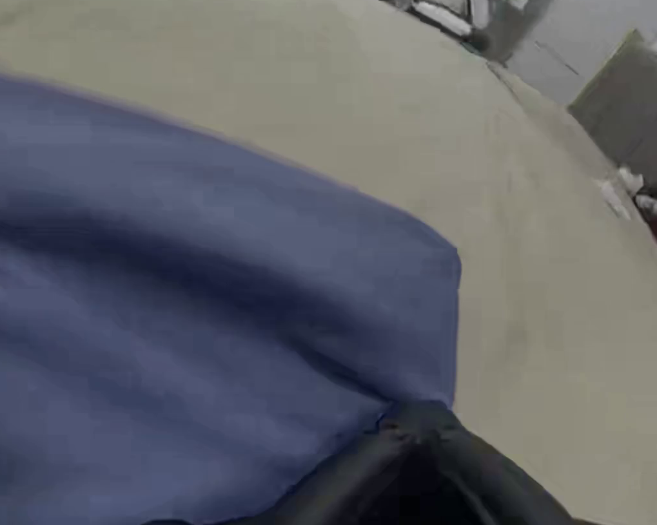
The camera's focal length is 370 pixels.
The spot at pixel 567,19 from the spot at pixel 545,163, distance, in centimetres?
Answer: roughly 288.7 cm
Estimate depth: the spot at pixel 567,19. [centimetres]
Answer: Estimated at 207.7 cm.
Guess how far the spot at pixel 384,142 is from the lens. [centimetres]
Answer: Somewhere near 28.6 cm.
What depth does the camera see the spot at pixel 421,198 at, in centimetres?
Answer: I'd estimate 25.5 cm.
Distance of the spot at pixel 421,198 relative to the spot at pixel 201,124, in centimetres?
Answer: Best guess: 15.9 cm.
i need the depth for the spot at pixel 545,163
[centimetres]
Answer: Looks like 45.2 cm.
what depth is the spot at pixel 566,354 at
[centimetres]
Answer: It's 21.1 cm away.
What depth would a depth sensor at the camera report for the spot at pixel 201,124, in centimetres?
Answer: About 21.4 cm from the camera.
